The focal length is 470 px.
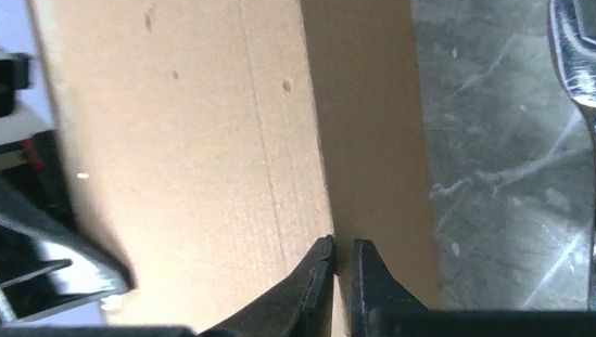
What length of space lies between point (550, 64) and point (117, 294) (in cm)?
23.4

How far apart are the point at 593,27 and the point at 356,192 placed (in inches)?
3.33

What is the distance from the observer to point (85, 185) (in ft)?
0.914

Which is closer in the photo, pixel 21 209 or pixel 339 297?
pixel 339 297

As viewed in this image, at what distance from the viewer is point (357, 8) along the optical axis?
0.154 m

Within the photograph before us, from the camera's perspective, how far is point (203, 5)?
0.589 feet

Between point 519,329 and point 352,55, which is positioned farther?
point 352,55

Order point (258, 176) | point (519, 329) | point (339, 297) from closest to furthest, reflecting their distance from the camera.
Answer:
1. point (519, 329)
2. point (339, 297)
3. point (258, 176)

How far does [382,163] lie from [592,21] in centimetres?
7.6

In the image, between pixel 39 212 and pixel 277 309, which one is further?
pixel 39 212

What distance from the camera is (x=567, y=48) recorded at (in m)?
0.113

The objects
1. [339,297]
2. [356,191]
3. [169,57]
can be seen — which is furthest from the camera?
[169,57]

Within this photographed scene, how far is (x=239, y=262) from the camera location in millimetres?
198

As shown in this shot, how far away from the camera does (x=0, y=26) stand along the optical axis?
2.239 ft

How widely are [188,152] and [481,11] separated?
12.8 centimetres

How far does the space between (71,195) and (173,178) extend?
11.1 centimetres

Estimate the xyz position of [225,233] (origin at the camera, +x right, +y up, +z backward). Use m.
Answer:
(-0.029, -0.027, -0.201)

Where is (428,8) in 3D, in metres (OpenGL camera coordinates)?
(0.048, 0.059, -0.170)

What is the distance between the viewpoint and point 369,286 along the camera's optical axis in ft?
0.318

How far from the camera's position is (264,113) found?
0.555 ft

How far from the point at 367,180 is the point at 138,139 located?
0.121m

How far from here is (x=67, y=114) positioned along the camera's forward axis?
10.77 inches

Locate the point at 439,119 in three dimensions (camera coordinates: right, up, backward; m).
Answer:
(0.054, 0.019, -0.175)
